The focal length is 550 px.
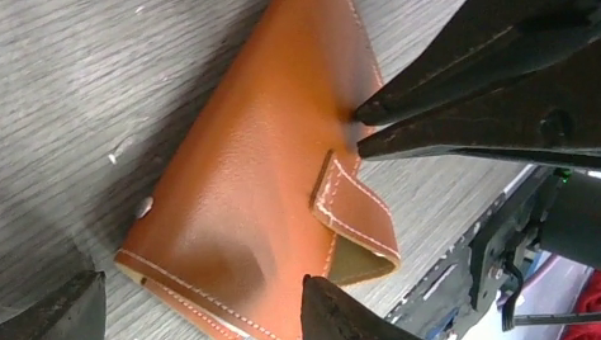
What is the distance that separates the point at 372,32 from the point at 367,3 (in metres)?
0.012

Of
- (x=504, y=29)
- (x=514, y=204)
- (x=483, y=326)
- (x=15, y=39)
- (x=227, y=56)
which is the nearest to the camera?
(x=15, y=39)

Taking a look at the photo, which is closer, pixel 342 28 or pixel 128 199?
pixel 128 199

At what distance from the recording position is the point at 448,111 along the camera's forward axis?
15.0cm

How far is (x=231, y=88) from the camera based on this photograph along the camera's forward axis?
0.149m

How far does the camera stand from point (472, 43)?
0.142 meters

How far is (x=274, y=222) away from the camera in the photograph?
0.524 feet

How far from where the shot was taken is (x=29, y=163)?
11.7 cm

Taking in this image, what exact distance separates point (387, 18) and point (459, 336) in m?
0.274

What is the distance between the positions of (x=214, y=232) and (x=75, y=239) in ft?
0.119

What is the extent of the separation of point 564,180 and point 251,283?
1.112 ft

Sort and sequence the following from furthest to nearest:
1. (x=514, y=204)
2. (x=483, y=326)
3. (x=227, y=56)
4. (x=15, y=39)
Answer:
(x=483, y=326), (x=514, y=204), (x=227, y=56), (x=15, y=39)

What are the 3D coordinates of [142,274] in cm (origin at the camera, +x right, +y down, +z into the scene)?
(-3.9, 2.6, 13.0)

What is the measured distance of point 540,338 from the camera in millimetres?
663

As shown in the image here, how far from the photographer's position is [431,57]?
0.503ft

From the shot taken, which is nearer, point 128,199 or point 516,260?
point 128,199

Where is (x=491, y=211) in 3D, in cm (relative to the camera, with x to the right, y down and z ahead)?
(12.3, 2.8, 38.6)

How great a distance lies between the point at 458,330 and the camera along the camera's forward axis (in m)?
0.402

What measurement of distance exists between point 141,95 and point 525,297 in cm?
48.2

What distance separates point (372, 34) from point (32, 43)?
0.429 ft

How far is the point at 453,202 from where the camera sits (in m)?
0.328

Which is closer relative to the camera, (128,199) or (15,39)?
(15,39)

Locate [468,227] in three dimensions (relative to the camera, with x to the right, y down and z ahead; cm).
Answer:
(10.3, 3.7, 36.2)
